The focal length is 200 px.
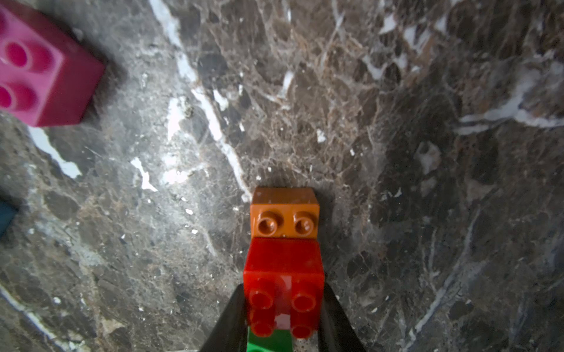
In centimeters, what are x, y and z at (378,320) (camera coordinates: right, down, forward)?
(7.0, 9.2, 14.0)

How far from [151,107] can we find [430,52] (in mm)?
132

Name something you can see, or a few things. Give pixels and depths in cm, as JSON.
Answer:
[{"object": "brown-orange brick", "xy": [285, 213], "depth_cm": 9.0}, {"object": "orange-red brick", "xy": [284, 264], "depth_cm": 8.1}]

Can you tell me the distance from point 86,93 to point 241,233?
0.317 ft

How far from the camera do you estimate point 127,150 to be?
0.330ft

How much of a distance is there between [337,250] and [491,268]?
104 mm

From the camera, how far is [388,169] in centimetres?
10.6

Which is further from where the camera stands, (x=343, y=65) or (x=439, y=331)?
(x=439, y=331)

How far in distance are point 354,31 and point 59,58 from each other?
0.381 feet

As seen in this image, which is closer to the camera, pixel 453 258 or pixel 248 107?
pixel 248 107

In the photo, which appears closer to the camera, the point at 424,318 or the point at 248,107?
the point at 248,107

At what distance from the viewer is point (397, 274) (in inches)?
5.04

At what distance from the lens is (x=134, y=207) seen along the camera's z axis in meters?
0.110

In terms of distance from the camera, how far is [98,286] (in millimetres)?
127

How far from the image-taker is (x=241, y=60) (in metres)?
0.089

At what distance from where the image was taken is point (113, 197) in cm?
10.8

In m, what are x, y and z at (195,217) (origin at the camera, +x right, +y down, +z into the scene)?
(-0.048, 0.020, 0.113)

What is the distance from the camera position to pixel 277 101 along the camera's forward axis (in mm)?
95
